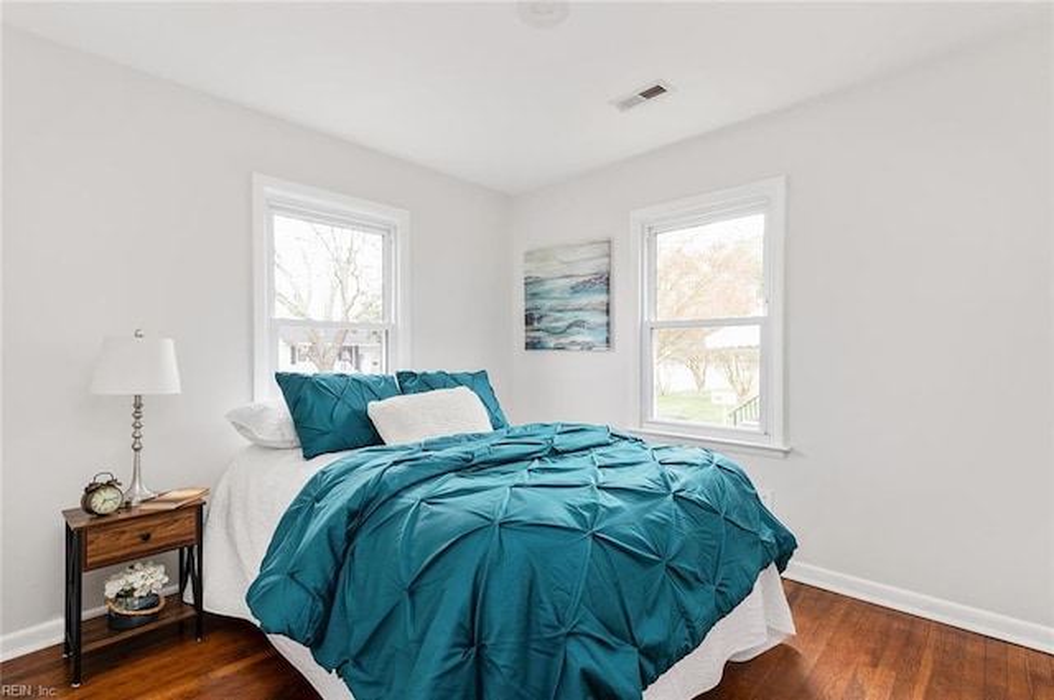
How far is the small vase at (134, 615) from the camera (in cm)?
212.7
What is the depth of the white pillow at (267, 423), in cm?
248.2
